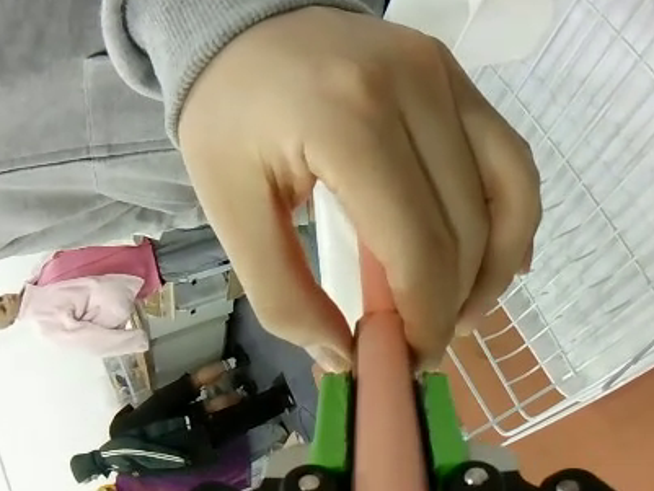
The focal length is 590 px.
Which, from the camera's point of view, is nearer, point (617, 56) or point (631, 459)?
point (617, 56)

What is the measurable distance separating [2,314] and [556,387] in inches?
108.16

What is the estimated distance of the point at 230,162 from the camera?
193 mm

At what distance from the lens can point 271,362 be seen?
461.4 cm

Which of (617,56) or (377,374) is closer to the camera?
(377,374)

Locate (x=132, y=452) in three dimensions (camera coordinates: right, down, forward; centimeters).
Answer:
(-130.8, 134.1, 360.7)

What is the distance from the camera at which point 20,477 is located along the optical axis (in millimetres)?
4659

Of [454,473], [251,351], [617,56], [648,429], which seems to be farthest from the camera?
[251,351]

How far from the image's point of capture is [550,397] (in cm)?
58.8

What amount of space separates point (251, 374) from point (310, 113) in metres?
5.184

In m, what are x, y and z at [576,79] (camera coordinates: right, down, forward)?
(0.206, -0.141, 0.451)

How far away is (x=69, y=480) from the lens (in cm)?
475.2

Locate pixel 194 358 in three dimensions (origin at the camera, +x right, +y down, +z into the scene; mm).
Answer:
(-1130, 939, 4874)

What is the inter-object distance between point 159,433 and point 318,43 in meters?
4.164

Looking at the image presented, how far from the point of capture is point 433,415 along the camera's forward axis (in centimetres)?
12.8

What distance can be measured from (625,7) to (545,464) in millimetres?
501

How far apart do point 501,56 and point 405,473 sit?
387 mm

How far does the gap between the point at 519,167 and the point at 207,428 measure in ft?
14.815

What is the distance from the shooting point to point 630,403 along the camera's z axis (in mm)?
486

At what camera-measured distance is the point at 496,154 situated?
0.627 feet

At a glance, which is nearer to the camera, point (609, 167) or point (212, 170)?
point (212, 170)

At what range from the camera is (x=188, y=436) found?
13.824ft

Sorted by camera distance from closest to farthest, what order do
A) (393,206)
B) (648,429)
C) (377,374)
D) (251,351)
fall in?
1. (377,374)
2. (393,206)
3. (648,429)
4. (251,351)
